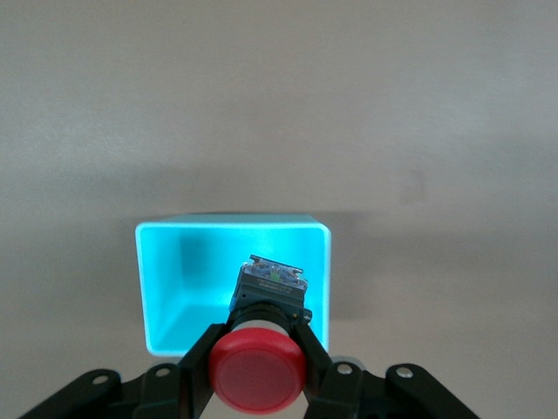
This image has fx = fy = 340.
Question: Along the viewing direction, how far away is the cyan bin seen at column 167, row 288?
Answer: 0.296 m

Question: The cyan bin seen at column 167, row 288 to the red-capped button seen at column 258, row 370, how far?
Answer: 0.200 m

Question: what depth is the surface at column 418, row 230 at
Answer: 0.313 m

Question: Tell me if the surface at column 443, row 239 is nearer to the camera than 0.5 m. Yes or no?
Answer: Yes

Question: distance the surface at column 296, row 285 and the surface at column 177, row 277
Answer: 0.182 m

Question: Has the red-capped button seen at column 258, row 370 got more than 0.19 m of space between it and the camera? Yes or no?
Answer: No

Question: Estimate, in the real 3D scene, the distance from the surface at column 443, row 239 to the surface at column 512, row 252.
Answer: 0.067 m

